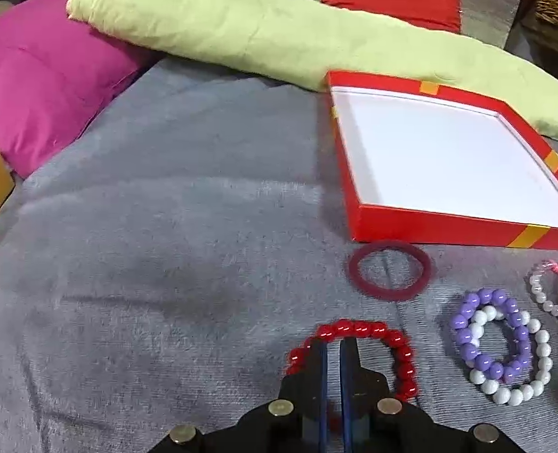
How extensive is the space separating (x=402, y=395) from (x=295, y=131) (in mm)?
247

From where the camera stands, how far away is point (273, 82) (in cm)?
38.2

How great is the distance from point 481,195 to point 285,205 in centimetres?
16.7

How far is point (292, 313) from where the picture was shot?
157 millimetres

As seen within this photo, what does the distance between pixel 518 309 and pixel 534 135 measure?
0.276 meters

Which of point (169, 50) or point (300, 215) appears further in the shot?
point (169, 50)

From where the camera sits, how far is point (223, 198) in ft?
0.728

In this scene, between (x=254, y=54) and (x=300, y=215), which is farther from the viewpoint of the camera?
(x=254, y=54)

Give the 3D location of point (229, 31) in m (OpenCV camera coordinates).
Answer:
(-0.069, -0.237, 0.325)

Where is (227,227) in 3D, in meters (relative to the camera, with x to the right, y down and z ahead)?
(-0.034, 0.000, 0.202)

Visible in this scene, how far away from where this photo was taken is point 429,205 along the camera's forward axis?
21.3 cm

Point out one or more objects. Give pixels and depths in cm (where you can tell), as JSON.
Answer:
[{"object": "pink cushion", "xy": [28, 74]}, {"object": "open red box", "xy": [431, 231], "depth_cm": 18.1}, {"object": "purple bracelet", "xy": [485, 296]}, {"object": "dark red ring", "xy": [389, 270]}, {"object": "red bead bracelet", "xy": [375, 330]}, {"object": "long green pillow", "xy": [278, 38], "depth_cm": 33.1}]

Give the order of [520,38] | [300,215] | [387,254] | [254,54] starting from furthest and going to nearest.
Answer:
[520,38]
[254,54]
[300,215]
[387,254]

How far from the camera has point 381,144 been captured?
27.3cm

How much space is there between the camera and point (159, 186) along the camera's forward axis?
234 millimetres

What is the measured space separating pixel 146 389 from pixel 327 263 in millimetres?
122

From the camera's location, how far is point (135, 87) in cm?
37.1

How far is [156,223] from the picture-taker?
20.6 centimetres
